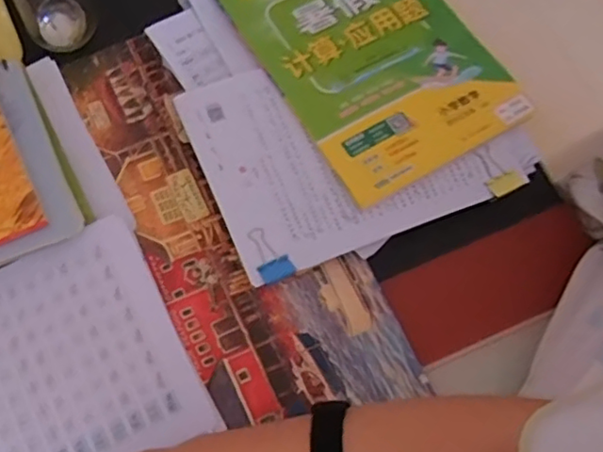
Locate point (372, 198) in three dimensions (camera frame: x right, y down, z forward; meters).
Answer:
(0.062, -0.024, 0.572)

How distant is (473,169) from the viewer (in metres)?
0.62

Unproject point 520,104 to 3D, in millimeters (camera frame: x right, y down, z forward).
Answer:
(204, -114, 621)

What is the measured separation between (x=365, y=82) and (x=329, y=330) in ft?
0.82

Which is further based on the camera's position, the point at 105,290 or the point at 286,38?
the point at 286,38

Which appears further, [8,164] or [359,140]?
[359,140]

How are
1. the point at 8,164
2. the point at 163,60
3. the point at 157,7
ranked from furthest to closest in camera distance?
the point at 157,7 > the point at 163,60 > the point at 8,164

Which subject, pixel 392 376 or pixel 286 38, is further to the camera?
pixel 286 38

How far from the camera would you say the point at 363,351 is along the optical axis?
0.55 m

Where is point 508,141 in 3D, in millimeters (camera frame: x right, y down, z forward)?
(198, -80, 633)

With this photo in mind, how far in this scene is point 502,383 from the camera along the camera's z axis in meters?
0.60

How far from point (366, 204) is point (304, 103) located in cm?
12.0

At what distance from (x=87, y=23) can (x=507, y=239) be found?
480 mm

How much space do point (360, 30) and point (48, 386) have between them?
463 millimetres

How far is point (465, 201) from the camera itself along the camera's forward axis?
60.4 cm

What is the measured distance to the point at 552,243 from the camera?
2.056 feet

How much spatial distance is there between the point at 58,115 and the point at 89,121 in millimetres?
30

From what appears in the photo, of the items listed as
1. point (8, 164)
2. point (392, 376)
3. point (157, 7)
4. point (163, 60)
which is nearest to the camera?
point (8, 164)

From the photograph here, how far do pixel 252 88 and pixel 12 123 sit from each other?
0.23m

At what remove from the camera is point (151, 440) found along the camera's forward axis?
48.1 cm

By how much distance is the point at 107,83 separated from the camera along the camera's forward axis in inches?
23.90

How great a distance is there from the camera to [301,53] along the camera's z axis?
62.3 cm

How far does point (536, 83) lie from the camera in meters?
1.30
